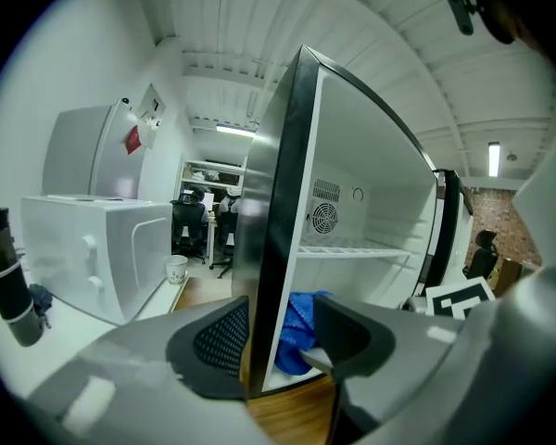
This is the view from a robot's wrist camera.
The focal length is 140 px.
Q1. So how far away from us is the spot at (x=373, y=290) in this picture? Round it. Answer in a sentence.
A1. The spot at (x=373, y=290) lies at roughly 0.3 m from the camera.

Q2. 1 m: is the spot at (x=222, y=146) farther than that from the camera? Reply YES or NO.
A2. YES

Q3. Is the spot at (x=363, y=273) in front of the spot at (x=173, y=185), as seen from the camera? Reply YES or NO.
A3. YES

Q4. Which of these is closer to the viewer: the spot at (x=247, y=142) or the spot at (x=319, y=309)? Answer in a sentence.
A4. Between the spot at (x=247, y=142) and the spot at (x=319, y=309), the one more in the foreground is the spot at (x=319, y=309).

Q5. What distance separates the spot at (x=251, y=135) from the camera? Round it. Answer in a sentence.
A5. The distance between the lens and the spot at (x=251, y=135) is 2.7 m.

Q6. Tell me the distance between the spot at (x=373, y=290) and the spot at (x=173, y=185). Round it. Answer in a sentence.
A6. distance from the spot at (x=373, y=290) to the spot at (x=173, y=185) is roughly 3.3 m

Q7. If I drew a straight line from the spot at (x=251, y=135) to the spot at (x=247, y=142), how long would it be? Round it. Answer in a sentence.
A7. From the spot at (x=251, y=135) to the spot at (x=247, y=142) it is 0.8 m.

